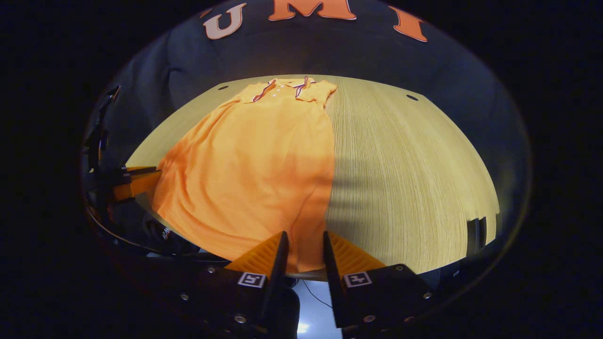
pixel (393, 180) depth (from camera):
7.0 inches
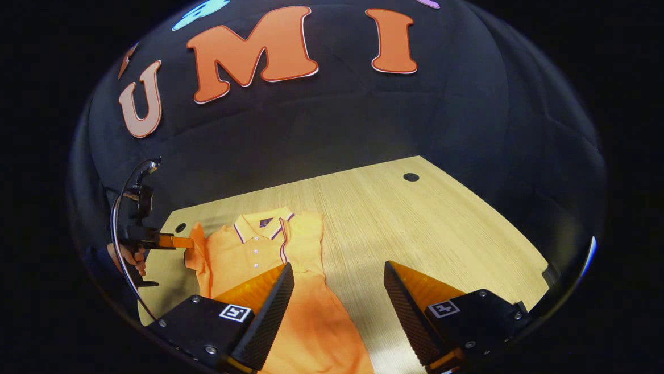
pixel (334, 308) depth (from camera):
9.0 inches
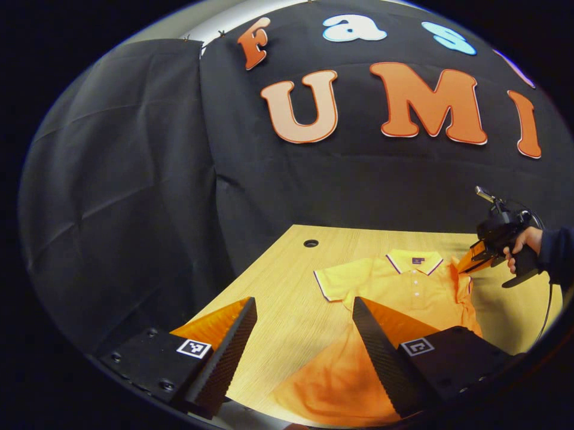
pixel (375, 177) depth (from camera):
24.1 inches
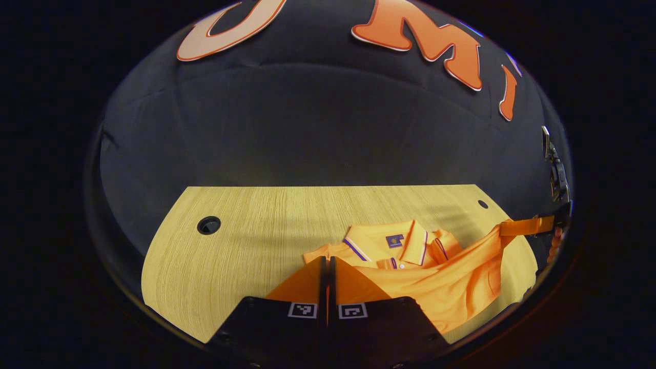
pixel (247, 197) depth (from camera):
13.5 inches
